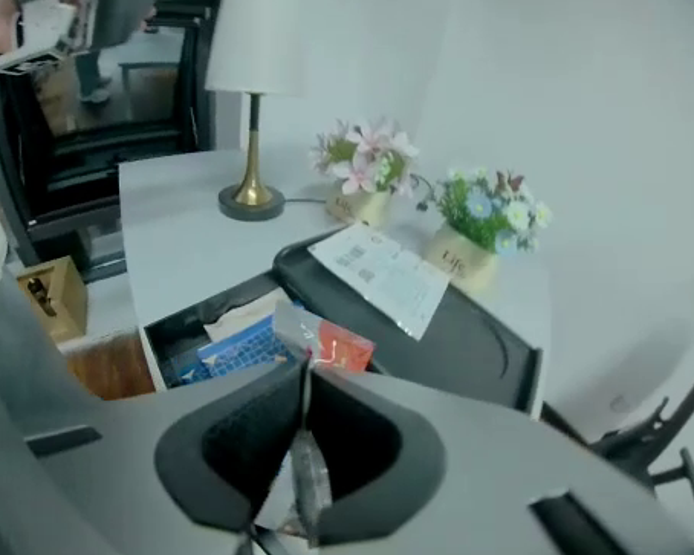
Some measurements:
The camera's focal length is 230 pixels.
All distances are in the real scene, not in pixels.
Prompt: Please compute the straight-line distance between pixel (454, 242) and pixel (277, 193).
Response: Approx. 332 millimeters

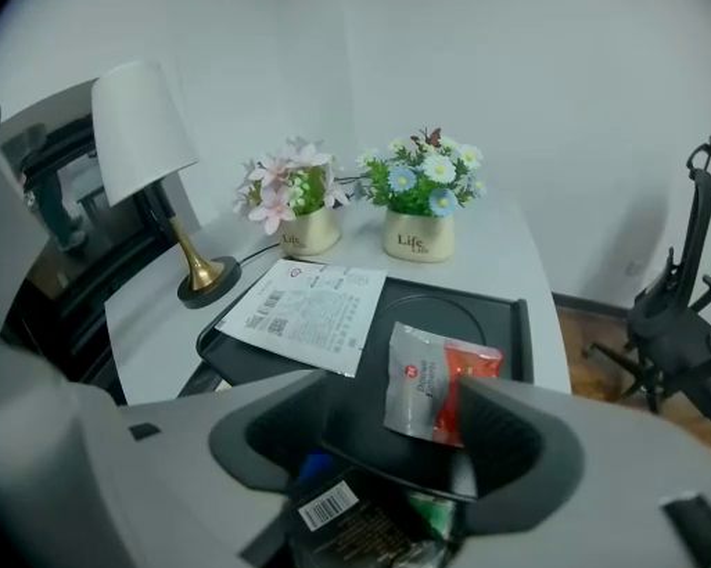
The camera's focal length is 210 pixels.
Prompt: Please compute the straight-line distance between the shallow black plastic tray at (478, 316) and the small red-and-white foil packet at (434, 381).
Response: Approx. 66 millimeters

